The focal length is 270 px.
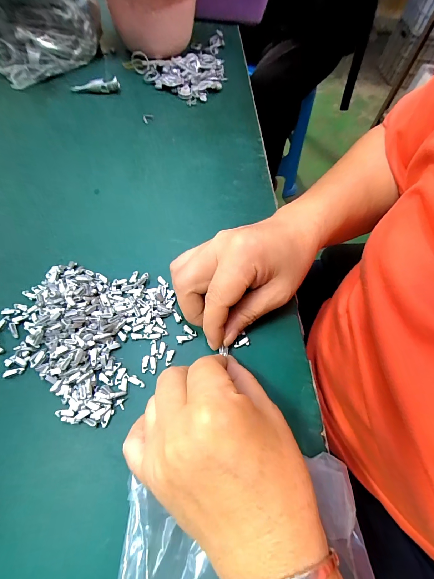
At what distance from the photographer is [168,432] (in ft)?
0.422

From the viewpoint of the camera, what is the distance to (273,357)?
21.1 cm

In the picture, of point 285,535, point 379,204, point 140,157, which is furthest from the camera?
point 140,157

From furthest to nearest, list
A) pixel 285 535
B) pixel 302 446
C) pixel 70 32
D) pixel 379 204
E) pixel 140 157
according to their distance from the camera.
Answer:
pixel 70 32
pixel 140 157
pixel 379 204
pixel 302 446
pixel 285 535

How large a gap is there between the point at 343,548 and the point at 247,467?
84mm

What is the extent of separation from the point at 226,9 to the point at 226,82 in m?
0.189

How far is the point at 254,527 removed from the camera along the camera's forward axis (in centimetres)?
11.2

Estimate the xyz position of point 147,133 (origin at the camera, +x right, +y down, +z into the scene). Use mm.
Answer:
(-87, -196, 349)

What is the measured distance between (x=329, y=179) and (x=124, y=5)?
0.375m

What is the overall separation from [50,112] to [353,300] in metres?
0.431

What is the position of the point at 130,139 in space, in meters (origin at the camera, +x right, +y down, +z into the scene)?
(-0.108, -0.187, 0.345)

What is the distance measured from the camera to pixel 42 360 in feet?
0.644

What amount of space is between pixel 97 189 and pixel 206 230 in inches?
5.00

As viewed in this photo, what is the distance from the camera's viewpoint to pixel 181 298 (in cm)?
19.3

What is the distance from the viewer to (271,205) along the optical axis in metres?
0.292

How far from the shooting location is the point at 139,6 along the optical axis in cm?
36.9

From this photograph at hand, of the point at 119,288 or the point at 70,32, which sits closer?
the point at 119,288

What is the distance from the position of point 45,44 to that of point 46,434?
48.2 centimetres

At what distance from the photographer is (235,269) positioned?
0.587 ft

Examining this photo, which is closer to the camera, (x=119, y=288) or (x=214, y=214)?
(x=119, y=288)

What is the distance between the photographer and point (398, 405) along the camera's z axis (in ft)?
0.527

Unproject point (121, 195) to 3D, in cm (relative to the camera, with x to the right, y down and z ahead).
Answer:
(-10.2, -10.0, 29.4)

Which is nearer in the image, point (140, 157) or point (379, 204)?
point (379, 204)
